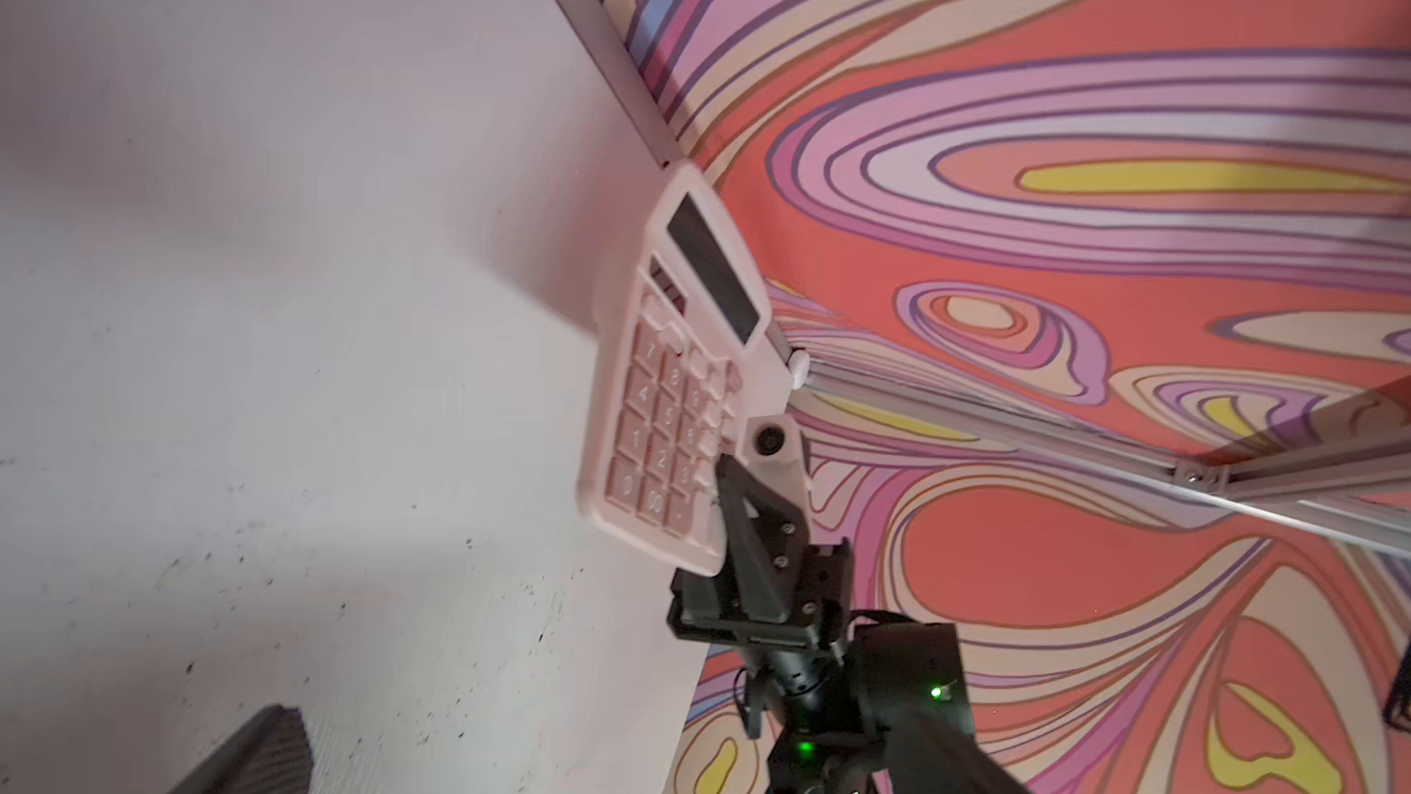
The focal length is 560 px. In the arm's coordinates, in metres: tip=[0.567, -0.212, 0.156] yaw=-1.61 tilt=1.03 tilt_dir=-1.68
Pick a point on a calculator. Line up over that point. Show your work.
Calculator: pixel (694, 374)
Where the gripper would land: (214, 490)
Error right in the image ≈ 0.176 m
Error up in the image ≈ -0.023 m (measured parallel to the ground, though from here the point appears above the landing spot)
Image right, in the arm's axes = (cos(yaw), sin(yaw)) = (cos(-1.61), sin(-1.61)) = (-0.039, -0.999)
Image up, in the arm's axes = (-sin(yaw), cos(yaw)) = (0.999, -0.039)
Move = error right × image right + error up × image up = 0.176 × (-0.039, -0.999) + (-0.023) × (0.999, -0.039) = (-0.030, -0.175) m
Goal = tip + move = (0.567, -0.212) + (-0.030, -0.175) = (0.537, -0.387) m
Length of the move = √((-0.030)² + (-0.175)²) = 0.178 m
Lined up before moving (within 0.02 m)? 0.178 ≥ 0.02, so no
